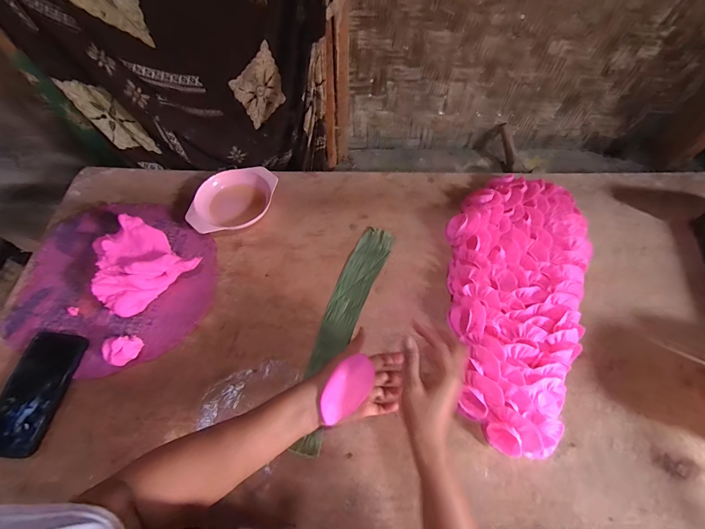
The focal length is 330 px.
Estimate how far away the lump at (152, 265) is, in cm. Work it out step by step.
Edge pixels: (164, 233), (100, 303)
Physical size ~ 16.7 cm
Size in the image = sqrt((164 - 100)**2 + (303 - 233)**2) = 95 px
Depth = focal length * physical size / size in the image = 330 * 16.7 / 95 = 58.0 cm
